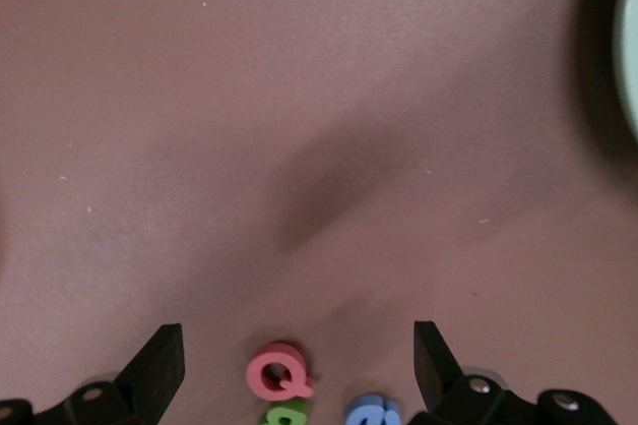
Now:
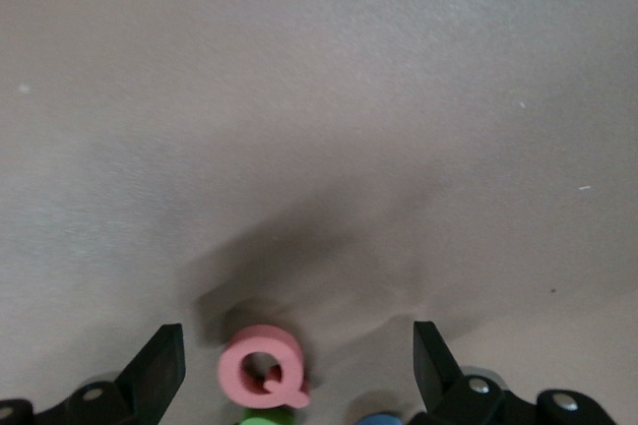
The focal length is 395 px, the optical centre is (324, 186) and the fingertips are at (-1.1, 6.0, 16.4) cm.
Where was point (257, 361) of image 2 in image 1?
[273, 368]
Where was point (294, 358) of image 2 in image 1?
[298, 364]
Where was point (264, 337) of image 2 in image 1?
[276, 351]
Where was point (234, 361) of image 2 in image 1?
[257, 370]
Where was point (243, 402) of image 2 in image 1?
[267, 397]
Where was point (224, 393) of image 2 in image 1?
[253, 393]
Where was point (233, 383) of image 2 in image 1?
[258, 385]
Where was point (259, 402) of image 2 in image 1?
[278, 396]
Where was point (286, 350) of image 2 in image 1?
[292, 359]
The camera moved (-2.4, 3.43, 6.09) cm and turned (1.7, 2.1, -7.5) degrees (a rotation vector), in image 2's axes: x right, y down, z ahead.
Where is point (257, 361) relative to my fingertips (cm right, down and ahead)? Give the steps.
Same point in image 1: (273, 368)
Lens distortion: small
Corrected for the turn = (273, 368) rotated by (-1.7, -2.1, 7.5) degrees = (233, 374)
Shift in x = 233 - 257 = -24 px
Pixels from centre = 233 - 324 = -91 px
Depth = (focal length * move right - pixels from centre * move ahead) / shift = (395 * (-2.4) - (-91) * 6.09) / (-24) = (-948 - (-554.19)) / (-24) = -393.81 / (-24) = 16.4 cm
Right of the camera = (x - centre x) * depth / focal length = (257 - 324) * 16.4 / 395 = -2.8 cm
Down from the camera = (y - centre y) * depth / focal length = (361 - 186) * 16.4 / 395 = 7.3 cm
From the fingertips = (right, down, depth) - fingertips = (-2.8, 7.3, 16.4) - (-1.1, 6.0, 16.4) = (-1.7, 1.3, 0.0) cm
Would the fingertips close on that exact spot? maybe
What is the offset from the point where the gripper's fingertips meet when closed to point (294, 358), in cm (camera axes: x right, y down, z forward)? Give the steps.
Same point in image 1: (298, 364)
Lens distortion: small
Corrected for the turn = (298, 364) rotated by (-1.7, -2.1, 7.5) degrees = (259, 373)
Shift in x = 259 - 294 = -35 px
Pixels from centre = 259 - 324 = -65 px
Depth = (focal length * move right - pixels from centre * move ahead) / shift = (395 * (-2.4) - (-65) * 6.09) / (-35) = (-948 - (-395.85)) / (-35) = -552.15 / (-35) = 15.8 cm
Right of the camera = (x - centre x) * depth / focal length = (294 - 324) * 15.8 / 395 = -1.2 cm
Down from the camera = (y - centre y) * depth / focal length = (358 - 186) * 15.8 / 395 = 6.9 cm
From the fingertips = (right, down, depth) - fingertips = (-1.2, 6.9, 15.8) - (-1.1, 6.0, 16.4) = (-0.1, 0.9, -0.6) cm
Would the fingertips close on that exact spot? yes
